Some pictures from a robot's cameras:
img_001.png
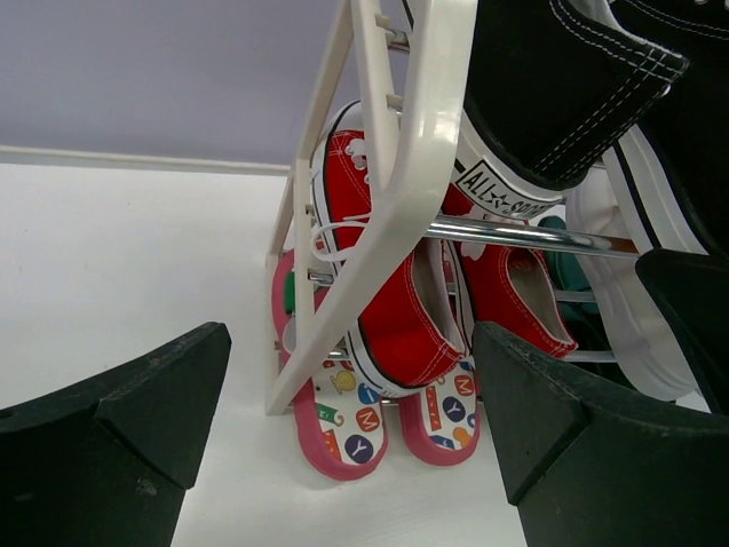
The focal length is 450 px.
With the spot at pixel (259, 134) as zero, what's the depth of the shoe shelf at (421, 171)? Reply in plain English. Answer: -41.4 cm, approximately.
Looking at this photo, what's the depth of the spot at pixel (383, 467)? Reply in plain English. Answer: Somewhere near 47.1 cm.
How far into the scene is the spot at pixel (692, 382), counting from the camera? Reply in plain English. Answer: About 35.2 cm from the camera.
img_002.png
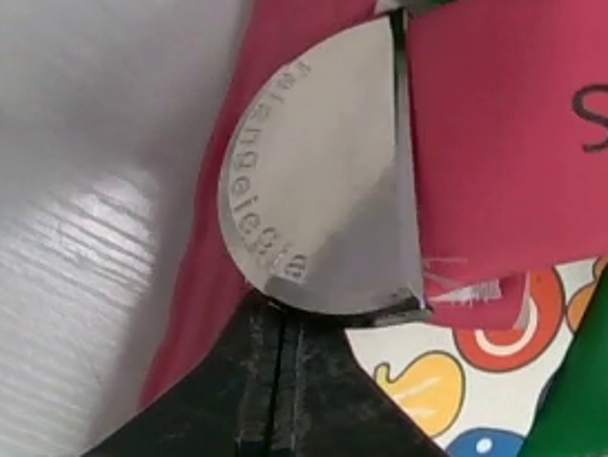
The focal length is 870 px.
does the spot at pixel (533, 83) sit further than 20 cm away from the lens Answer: no
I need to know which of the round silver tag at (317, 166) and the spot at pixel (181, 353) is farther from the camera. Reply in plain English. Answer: It's the spot at pixel (181, 353).
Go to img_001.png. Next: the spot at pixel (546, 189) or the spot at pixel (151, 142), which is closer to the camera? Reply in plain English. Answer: The spot at pixel (546, 189) is closer to the camera.
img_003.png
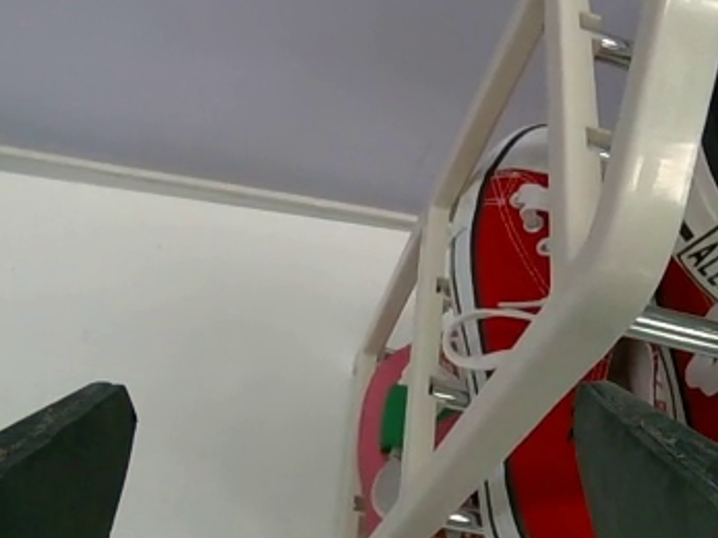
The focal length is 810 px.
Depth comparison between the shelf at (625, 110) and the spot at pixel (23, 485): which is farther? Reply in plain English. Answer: The shelf at (625, 110) is the farther one.
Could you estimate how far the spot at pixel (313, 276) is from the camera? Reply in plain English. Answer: 62.9 cm from the camera.
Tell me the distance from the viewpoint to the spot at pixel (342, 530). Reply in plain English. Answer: Depth: 48.9 cm.
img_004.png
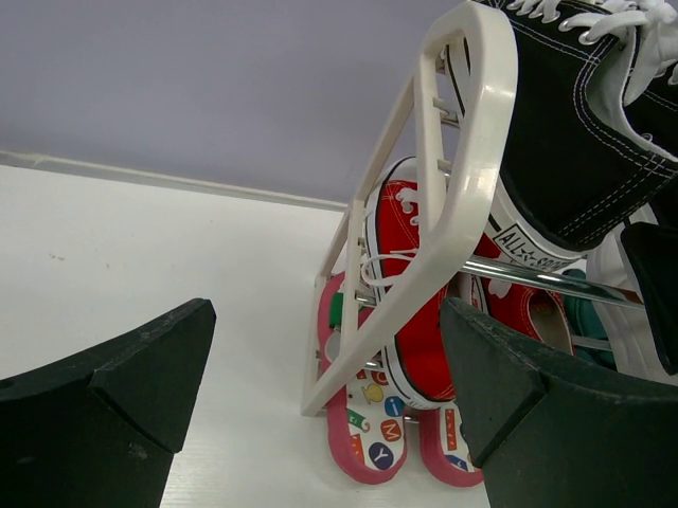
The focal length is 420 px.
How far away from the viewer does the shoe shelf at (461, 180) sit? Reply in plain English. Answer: 18.3 cm or so.
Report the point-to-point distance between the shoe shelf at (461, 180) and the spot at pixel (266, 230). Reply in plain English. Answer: 45.4 cm or so.
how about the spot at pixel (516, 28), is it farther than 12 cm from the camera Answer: yes
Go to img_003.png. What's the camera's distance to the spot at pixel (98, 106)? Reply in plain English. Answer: I'd say 59.9 cm.
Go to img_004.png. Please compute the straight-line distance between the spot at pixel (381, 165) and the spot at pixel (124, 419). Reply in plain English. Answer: Looks like 32.8 cm.
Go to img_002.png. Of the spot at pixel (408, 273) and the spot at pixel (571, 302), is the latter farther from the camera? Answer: yes
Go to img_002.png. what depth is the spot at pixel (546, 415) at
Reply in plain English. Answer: It's 18.9 cm away.
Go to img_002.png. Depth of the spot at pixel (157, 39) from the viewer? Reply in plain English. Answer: The depth is 16.3 cm.
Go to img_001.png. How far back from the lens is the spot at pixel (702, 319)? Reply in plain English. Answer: Its depth is about 16.0 cm.
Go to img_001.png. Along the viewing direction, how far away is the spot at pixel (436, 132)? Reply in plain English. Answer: 14.7 cm or so.
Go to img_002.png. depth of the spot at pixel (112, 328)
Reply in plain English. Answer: 18.5 cm from the camera.
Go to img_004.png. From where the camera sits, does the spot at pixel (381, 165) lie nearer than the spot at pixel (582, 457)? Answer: no
